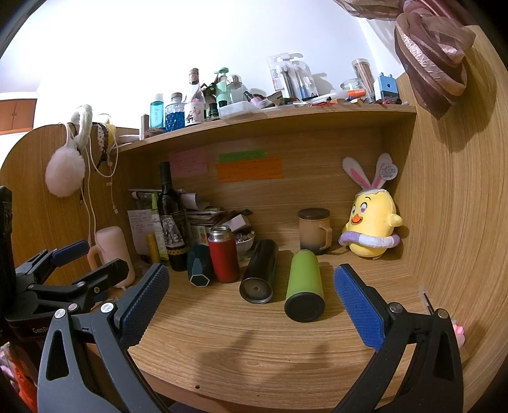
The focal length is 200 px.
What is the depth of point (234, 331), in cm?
28.0
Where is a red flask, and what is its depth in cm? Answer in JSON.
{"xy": [221, 243], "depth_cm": 40.9}
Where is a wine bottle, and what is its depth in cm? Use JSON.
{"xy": [171, 213], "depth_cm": 46.6}
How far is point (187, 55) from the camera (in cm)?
54.4
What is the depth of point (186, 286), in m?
0.43
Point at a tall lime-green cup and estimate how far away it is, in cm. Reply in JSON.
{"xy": [304, 306], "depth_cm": 27.5}
